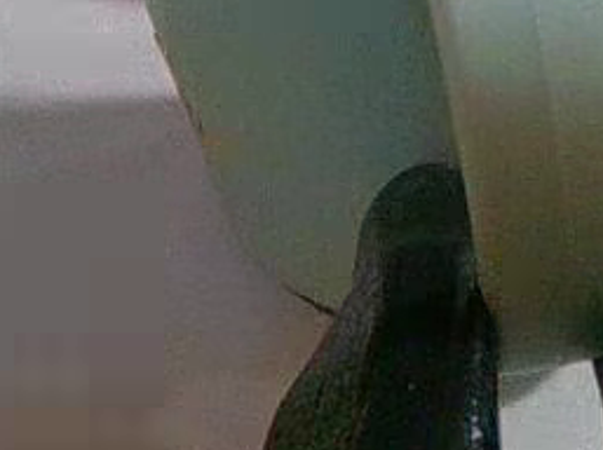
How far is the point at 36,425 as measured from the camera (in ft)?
0.412

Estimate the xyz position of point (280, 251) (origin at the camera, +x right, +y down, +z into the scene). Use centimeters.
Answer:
(-0.2, 0.3, 12.7)

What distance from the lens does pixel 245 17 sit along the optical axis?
0.101m

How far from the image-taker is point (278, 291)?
134 mm

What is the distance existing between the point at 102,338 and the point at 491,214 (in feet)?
0.253

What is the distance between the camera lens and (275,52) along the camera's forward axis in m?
0.101

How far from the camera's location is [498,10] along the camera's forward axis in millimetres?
64

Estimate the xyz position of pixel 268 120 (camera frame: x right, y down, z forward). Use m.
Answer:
(-0.003, -0.012, 0.110)

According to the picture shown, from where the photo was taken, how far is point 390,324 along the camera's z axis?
70 mm

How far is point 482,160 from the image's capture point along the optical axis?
0.220 ft

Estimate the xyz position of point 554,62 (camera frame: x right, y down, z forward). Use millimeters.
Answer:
(17, -11, 63)

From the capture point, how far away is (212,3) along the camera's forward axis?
4.06 inches

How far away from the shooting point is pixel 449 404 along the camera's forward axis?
0.207 feet
